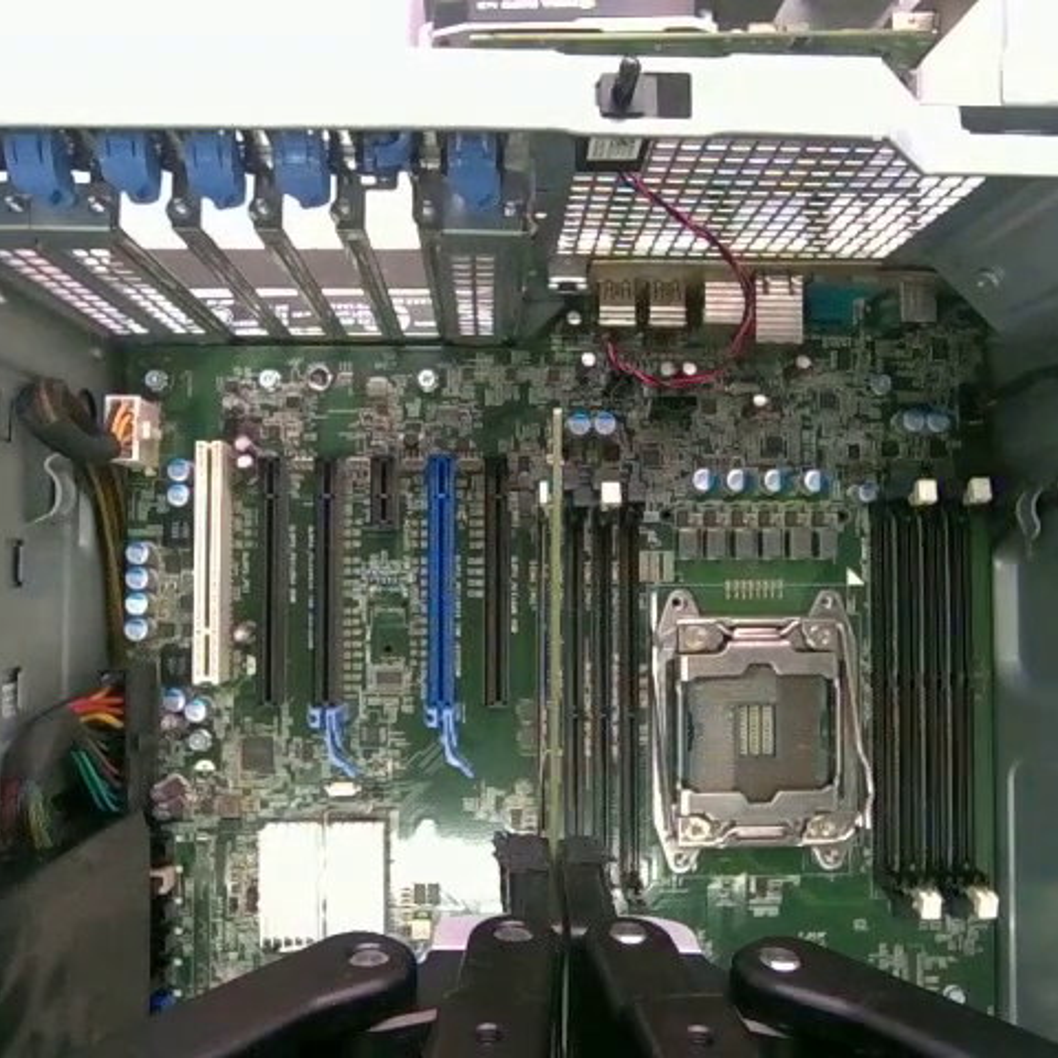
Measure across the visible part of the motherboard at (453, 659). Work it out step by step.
Real size ≈ 30.5 cm
Endpoints: (162, 667), (989, 647)
Size in the image = √((989 - 162)² + (667 - 647)²) = 827 px
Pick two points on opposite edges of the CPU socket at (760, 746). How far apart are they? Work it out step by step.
Real size ≈ 8.3 cm
Endpoints: (757, 618), (763, 845)
Size in the image = √((763 - 757)² + (845 - 618)²) = 227 px
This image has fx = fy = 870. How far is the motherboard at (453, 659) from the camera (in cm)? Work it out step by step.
Depth = focal length · real size / size in the image = 870 · 30.5 / 827 = 32.1 cm
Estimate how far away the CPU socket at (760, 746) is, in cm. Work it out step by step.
Depth = focal length · real size / size in the image = 870 · 8.3 / 227 = 31.8 cm
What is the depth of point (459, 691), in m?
0.32
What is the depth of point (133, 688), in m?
0.29
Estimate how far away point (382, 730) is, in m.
0.32
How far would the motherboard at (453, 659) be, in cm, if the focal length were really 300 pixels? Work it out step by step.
Depth = focal length · real size / size in the image = 300 · 30.5 / 827 = 11.1 cm
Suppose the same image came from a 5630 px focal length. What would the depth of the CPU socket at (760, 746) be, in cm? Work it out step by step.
Depth = focal length · real size / size in the image = 5630 · 8.3 / 227 = 205.9 cm
